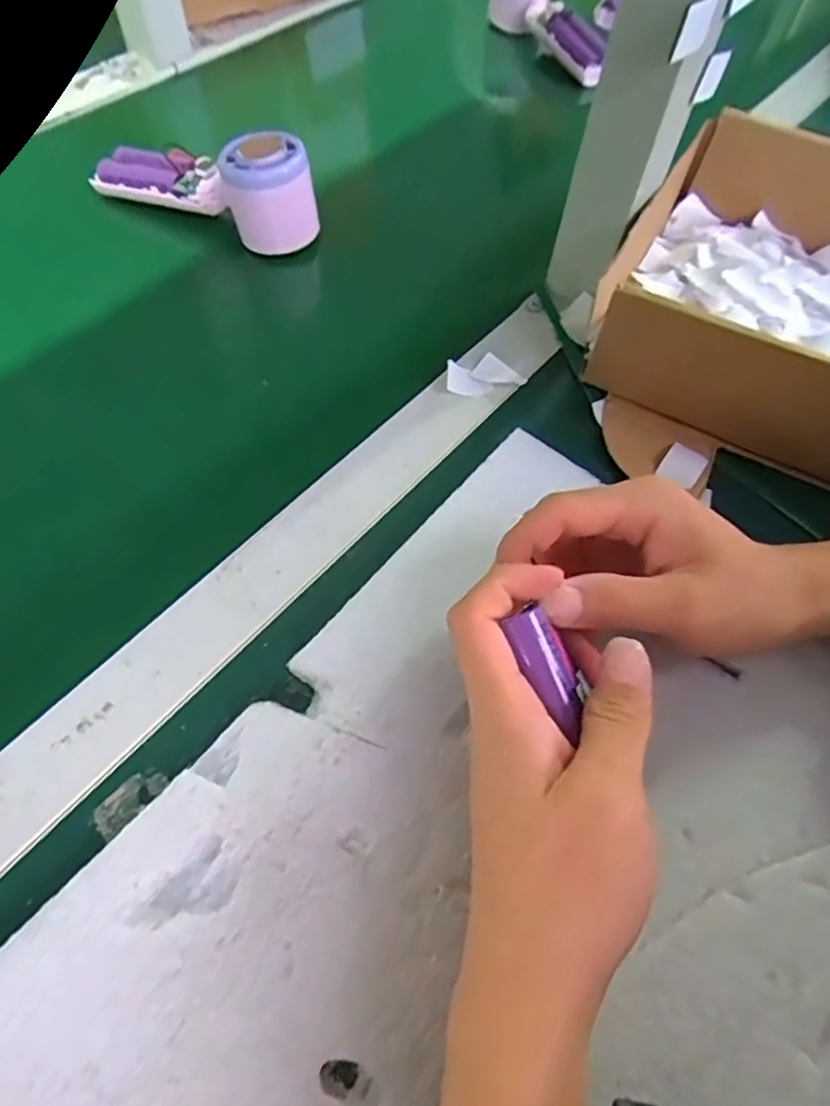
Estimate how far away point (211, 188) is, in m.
0.40
